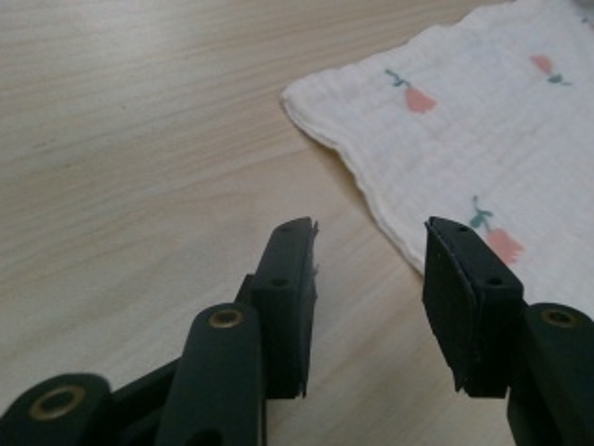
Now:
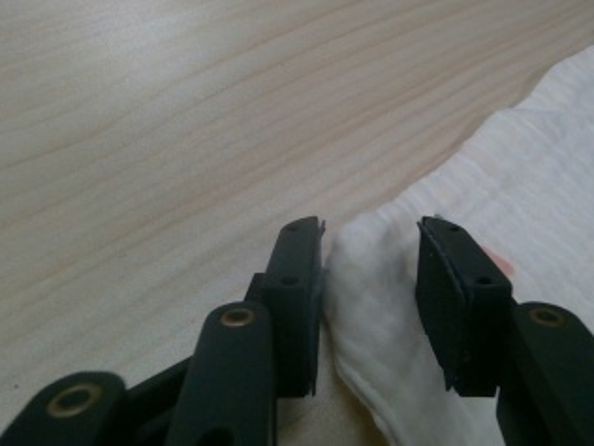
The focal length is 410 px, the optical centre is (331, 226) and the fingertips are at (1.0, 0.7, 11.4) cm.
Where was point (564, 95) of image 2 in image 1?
[483, 24]
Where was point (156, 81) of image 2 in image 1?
out of view
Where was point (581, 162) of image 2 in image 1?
[488, 61]
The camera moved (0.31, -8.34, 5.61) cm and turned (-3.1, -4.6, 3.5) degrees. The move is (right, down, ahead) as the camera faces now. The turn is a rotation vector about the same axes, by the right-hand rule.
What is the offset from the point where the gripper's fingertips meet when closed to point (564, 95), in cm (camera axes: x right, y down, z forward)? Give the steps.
In image 1: (483, 24)
Lens distortion: small
Without the rotation = (483, 24) rotated by (3.1, 4.6, -3.5) degrees = (513, -22)
Disparity in y = -22 - 95 = -117 px
Pixels from centre = -22 - 226 = -248 px
Depth = (focal length × move down - pixels from centre × move ahead) / disparity = (410 × (-8.34) - (-248) × 5.61) / (-117) = (-3419.4 - (-1391.28)) / (-117) = -2028.12 / (-117) = 17.3 cm
Right of the camera = (x - centre x) × depth / focal length = (564 - 331) × 17.3 / 410 = 9.8 cm
Down from the camera = (y - centre y) × depth / focal length = (95 - 226) × 17.3 / 410 = -5.5 cm
Offset = (right, down, depth) - fingertips = (9.8, -5.5, 17.3) - (1.0, 0.7, 11.4) = (8.8, -6.2, 5.9) cm
Between the fingers? no
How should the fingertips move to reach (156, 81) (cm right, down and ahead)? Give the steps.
In image 1: out of view, so can't triangulate
Depth ≈ 13.8 cm
Right of the camera = (x - centre x) × depth / focal length = (156 - 331) × 13.8 / 410 = -5.9 cm
Down from the camera = (y - centre y) × depth / focal length = (81 - 226) × 13.8 / 410 = -4.9 cm
Offset = (right, down, depth) - fingertips = (-5.9, -4.9, 13.8) - (1.0, 0.7, 11.4) = (-6.9, -5.6, 2.4) cm
Between the fingers? no
